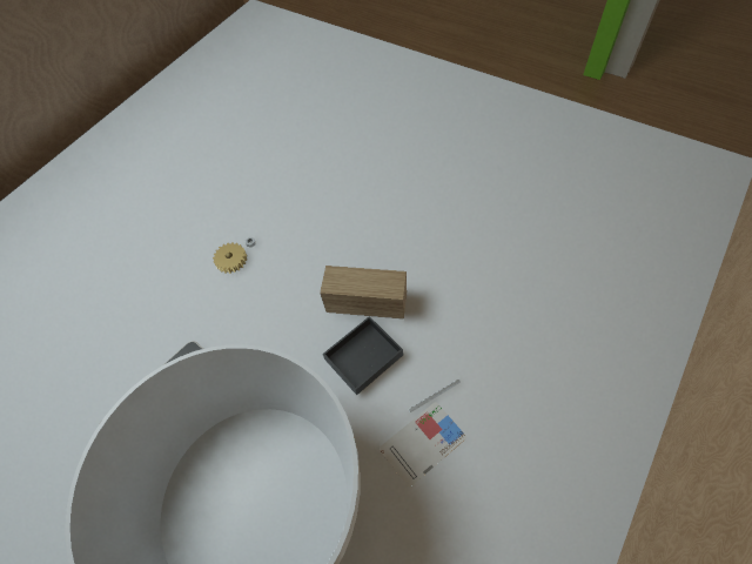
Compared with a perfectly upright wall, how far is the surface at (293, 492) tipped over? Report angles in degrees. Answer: 90°.
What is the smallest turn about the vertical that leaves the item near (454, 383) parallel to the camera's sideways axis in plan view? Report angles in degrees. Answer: 30°.
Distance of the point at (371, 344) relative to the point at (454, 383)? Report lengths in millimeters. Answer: 112 mm.
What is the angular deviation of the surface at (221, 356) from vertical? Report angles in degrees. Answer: 2°.
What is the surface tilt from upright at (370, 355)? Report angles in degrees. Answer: 90°.
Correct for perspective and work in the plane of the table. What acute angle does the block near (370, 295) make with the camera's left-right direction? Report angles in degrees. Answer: 7°.
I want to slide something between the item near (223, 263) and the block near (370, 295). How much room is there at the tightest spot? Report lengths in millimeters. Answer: 130 mm.
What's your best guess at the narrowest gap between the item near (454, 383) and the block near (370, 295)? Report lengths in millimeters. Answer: 104 mm.
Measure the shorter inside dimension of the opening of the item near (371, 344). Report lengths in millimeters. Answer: 58 mm.
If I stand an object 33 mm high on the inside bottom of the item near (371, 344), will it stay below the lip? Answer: No.
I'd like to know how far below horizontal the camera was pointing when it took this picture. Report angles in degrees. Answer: 58°.
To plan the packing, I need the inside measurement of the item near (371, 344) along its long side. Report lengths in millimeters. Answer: 71 mm.
